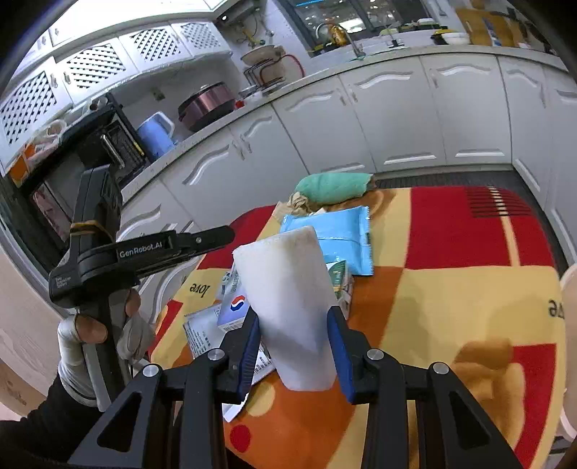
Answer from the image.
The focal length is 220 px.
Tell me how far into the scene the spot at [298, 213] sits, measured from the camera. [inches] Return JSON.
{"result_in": 13.2}
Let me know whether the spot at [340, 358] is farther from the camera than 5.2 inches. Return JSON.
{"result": false}
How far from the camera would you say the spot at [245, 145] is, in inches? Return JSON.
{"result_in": 38.1}
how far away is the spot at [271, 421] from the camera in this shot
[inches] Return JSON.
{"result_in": 6.3}
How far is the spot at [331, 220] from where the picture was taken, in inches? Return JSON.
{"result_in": 9.5}
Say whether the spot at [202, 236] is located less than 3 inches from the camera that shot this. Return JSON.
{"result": false}
